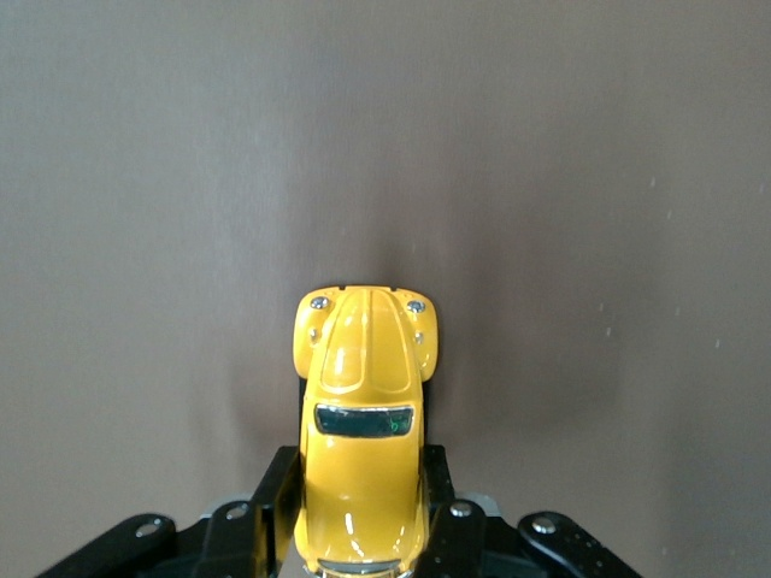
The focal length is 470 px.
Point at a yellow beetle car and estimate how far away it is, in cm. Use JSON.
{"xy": [365, 340], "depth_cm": 13.8}
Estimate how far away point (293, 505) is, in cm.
14.5
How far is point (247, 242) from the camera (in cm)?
16.1
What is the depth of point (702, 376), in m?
0.17
